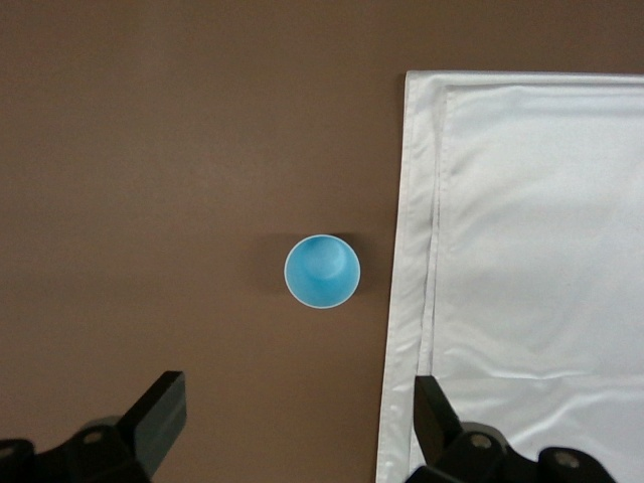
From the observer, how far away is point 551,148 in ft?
1.484

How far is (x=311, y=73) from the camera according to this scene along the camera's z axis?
45.2 centimetres

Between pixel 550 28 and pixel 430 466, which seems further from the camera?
pixel 550 28

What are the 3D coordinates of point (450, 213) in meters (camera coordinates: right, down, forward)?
(0.149, -0.038, 0.465)

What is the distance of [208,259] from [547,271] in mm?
416

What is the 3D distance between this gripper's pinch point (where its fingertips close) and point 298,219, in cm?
32.5

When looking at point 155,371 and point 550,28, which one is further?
point 155,371

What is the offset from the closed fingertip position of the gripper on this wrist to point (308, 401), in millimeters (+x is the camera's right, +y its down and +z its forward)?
(-11, 140, 340)

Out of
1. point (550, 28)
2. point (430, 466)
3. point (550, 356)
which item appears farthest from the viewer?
point (550, 356)

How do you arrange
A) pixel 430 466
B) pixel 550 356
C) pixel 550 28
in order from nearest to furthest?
pixel 430 466, pixel 550 28, pixel 550 356

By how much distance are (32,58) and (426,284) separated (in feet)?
1.771

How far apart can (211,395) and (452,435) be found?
45.5 cm

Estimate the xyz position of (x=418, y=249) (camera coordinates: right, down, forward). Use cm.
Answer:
(11.2, 0.4, 47.3)

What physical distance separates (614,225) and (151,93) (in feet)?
1.886

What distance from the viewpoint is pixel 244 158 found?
46.6 centimetres

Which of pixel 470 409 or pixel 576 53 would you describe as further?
pixel 470 409

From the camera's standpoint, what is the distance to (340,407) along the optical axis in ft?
1.654

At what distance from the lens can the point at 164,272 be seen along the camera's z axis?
486 mm

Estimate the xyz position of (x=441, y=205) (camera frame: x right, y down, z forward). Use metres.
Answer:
(0.138, -0.048, 0.463)

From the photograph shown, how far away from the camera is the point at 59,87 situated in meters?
0.460

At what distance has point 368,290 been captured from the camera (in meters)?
0.484

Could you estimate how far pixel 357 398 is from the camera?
1.648 ft

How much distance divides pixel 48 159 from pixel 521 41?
1.891ft

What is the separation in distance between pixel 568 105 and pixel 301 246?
13.75 inches

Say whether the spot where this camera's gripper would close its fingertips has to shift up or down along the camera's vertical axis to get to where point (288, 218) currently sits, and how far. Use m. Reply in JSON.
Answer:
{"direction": "up", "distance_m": 0.095}

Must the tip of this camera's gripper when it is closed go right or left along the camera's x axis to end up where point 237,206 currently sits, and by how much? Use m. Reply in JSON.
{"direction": "left", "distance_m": 0.096}

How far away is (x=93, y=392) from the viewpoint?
50.7cm
